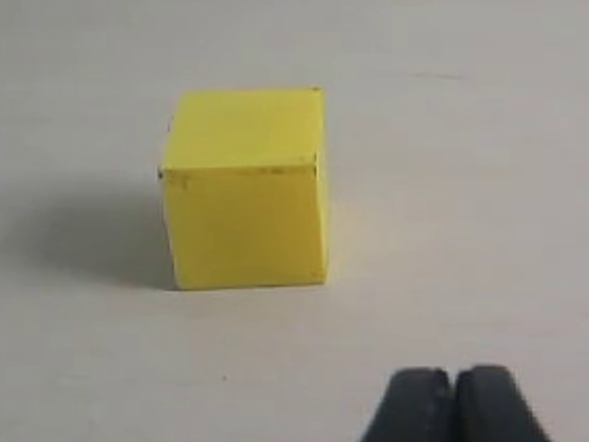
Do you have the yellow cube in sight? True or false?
True.
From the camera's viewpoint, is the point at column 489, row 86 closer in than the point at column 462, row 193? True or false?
False.
